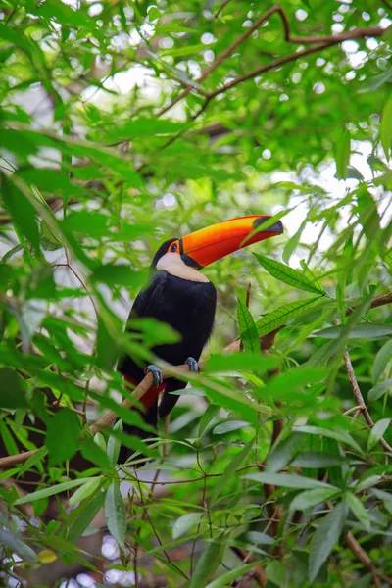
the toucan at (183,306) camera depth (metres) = 1.8
